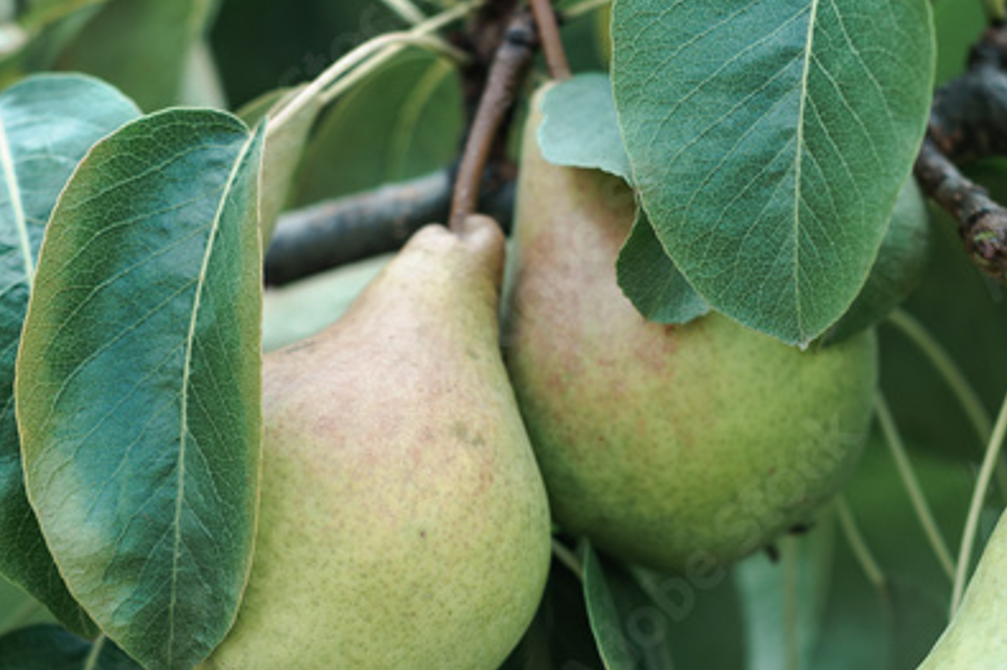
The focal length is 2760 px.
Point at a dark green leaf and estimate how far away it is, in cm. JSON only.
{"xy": [149, 383], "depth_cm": 41.4}
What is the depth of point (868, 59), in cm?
39.9
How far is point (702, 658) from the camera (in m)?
0.60
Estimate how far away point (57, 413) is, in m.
0.41
